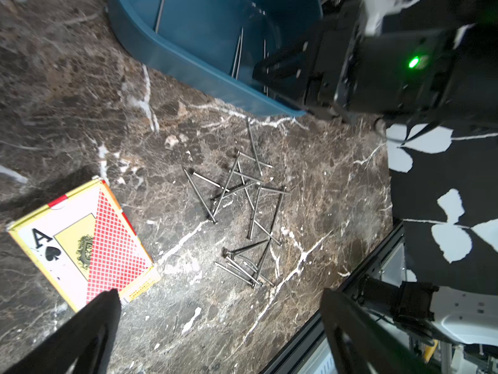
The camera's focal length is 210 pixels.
Would a move to the left bring the gripper in line with the green lamp near 413,62?
no
In the gripper's camera frame: up or down to point at the green lamp near 413,62?
up
How far must you still advance to be level with the green lamp near 413,62?
roughly 10.3 cm
